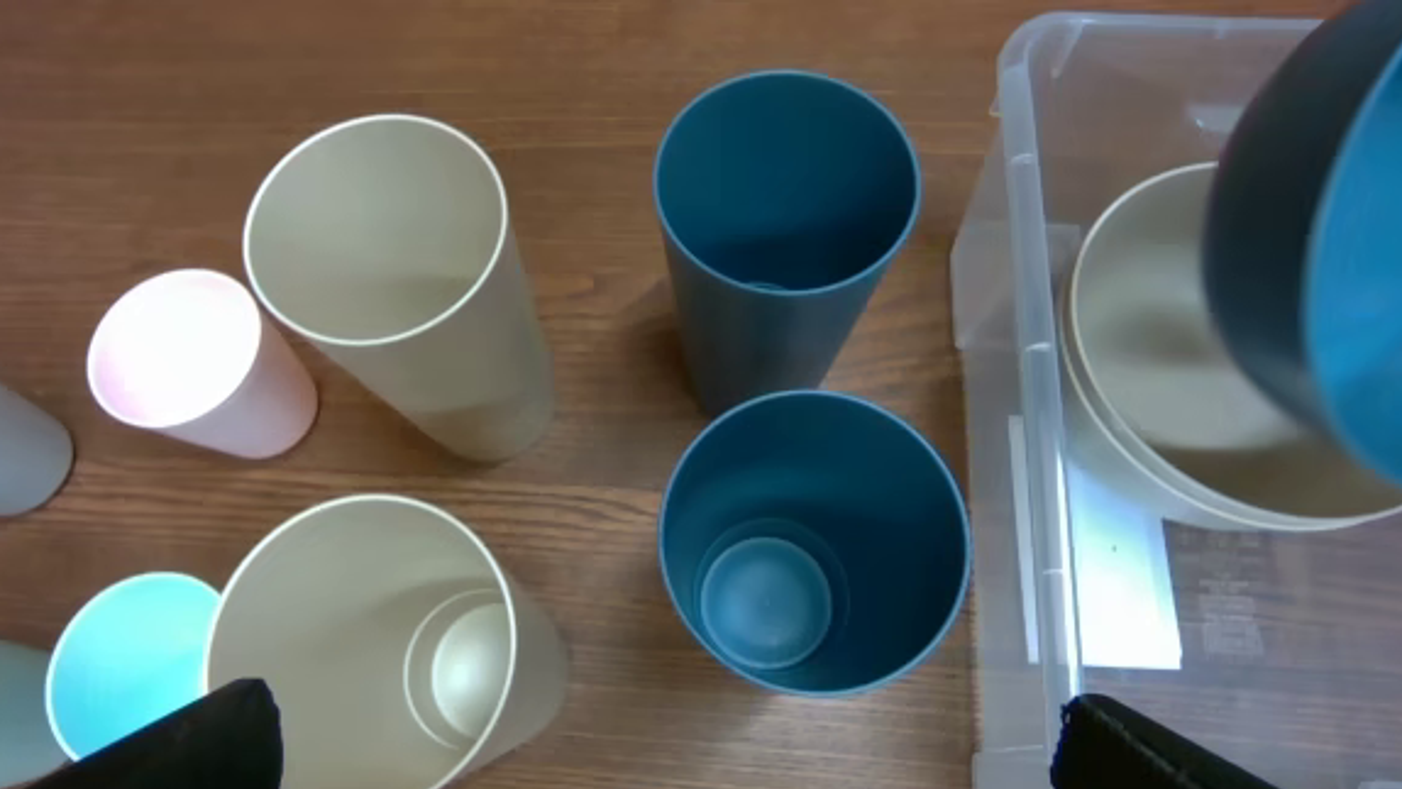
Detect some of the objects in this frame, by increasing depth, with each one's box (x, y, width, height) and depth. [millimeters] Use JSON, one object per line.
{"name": "beige cup", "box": [244, 115, 310, 347], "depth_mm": 335}
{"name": "dark blue cup", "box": [655, 71, 266, 344], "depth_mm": 337}
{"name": "light blue cup", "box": [46, 572, 171, 188], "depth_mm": 338}
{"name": "light pink cup", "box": [88, 269, 230, 190], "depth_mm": 365}
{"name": "dark blue cup", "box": [659, 391, 311, 305], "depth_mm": 374}

